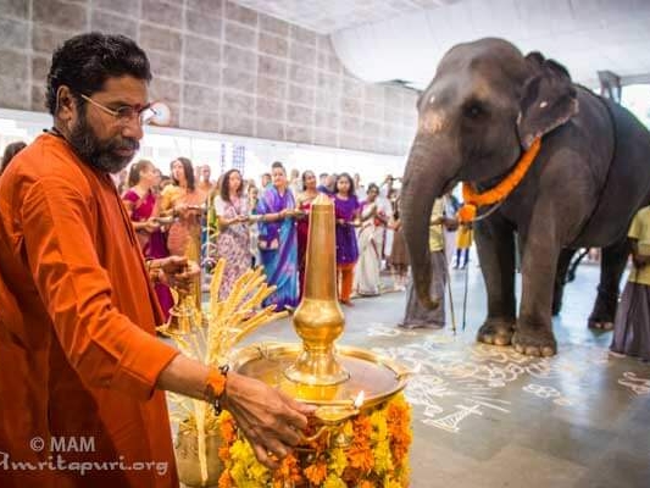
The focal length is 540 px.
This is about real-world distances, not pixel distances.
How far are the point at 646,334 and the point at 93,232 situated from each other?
4943 millimetres

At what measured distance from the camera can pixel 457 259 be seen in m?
11.0

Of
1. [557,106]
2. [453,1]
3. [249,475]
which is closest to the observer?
[249,475]

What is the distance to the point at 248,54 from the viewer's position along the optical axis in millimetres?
11624

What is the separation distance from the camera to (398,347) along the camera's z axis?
16.1ft

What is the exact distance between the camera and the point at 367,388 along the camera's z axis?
135 cm

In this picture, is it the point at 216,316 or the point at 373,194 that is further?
the point at 373,194

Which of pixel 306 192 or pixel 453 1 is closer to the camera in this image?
pixel 306 192

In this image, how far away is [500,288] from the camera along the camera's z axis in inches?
203

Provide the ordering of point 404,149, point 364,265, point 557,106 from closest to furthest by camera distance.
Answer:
1. point 557,106
2. point 364,265
3. point 404,149

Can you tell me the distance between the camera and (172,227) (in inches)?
213

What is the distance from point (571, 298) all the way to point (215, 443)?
271 inches

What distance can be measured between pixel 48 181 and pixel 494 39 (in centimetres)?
411

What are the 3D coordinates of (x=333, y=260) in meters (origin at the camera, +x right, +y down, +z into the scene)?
(0.02, 0.04, 1.32)

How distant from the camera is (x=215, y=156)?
1121cm

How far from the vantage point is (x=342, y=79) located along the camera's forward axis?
14000 millimetres

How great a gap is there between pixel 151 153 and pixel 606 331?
7.86 m

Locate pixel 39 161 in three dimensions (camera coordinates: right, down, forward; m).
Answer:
(-0.63, -0.18, 1.17)

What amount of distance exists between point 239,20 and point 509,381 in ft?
32.4

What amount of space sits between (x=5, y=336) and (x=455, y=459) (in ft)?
7.47

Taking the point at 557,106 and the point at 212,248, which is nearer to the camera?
the point at 557,106

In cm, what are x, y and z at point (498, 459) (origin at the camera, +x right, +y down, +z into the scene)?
(90, 112, 282)

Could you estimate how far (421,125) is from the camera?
13.9 feet
